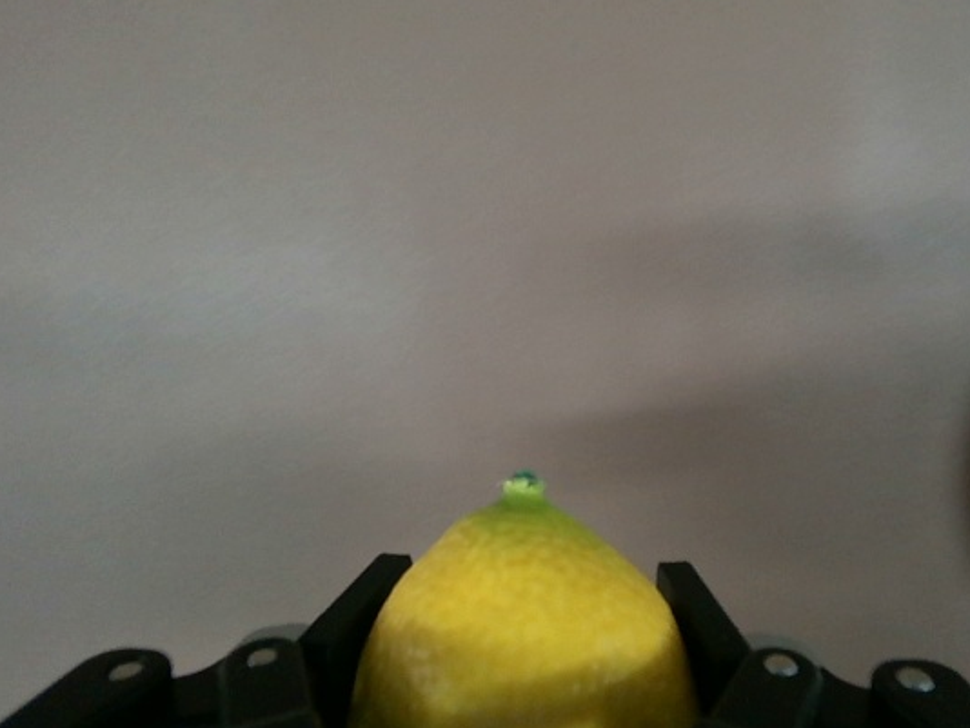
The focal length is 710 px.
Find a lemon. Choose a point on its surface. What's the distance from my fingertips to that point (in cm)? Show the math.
Where the fingertips would meet: pixel (535, 606), depth ~ 16.4 cm
Lemon: pixel (522, 641), depth ~ 10.8 cm
Ahead = object depth - fingertip depth = 10.8 - 16.4 = -5.6 cm
Right of the fingertips ~ 0.2 cm
Down from the fingertips ~ -1.6 cm
Straight-line distance = sqrt(ahead**2 + right**2 + down**2) = sqrt((-5.6)**2 + 0.2**2 + (-1.6)**2) = 5.8 cm
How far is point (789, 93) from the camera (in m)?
0.29
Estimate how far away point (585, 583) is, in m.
0.12
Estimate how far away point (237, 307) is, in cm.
28.6
